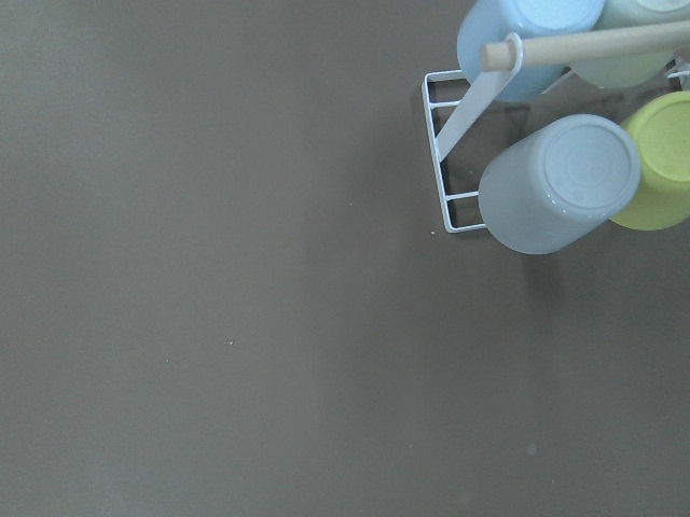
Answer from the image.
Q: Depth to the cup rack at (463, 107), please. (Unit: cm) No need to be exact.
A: It's roughly 33cm from the lens.
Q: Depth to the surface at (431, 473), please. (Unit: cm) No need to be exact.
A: It's roughly 39cm from the lens.
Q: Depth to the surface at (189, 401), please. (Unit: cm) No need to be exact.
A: It's roughly 39cm from the lens.
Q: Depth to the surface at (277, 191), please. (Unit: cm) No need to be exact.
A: It's roughly 41cm from the lens.
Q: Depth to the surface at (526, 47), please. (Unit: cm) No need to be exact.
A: It's roughly 24cm from the lens.
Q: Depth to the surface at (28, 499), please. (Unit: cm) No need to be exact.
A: It's roughly 38cm from the lens.
